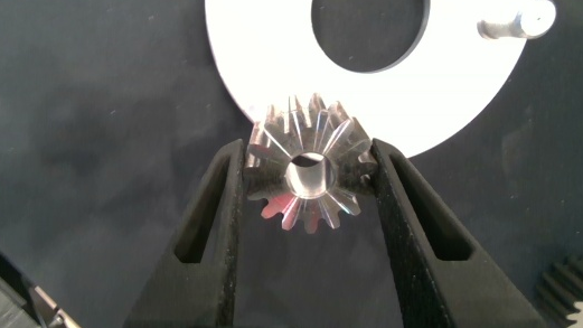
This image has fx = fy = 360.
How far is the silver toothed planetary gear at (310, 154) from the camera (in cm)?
11.8
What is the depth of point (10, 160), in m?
0.184
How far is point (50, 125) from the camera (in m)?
0.177
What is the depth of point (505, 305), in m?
0.067
